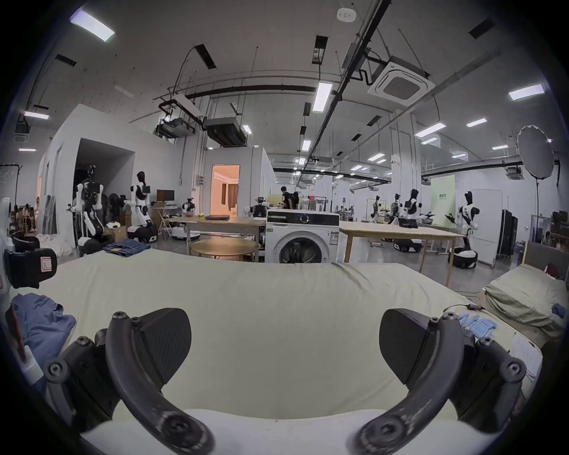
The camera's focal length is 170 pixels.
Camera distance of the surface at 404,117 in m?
4.69
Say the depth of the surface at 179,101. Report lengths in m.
2.77
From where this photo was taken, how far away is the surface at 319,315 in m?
0.45
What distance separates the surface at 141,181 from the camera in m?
2.68
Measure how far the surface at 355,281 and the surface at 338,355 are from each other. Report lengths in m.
0.43
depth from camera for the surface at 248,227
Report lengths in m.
1.45
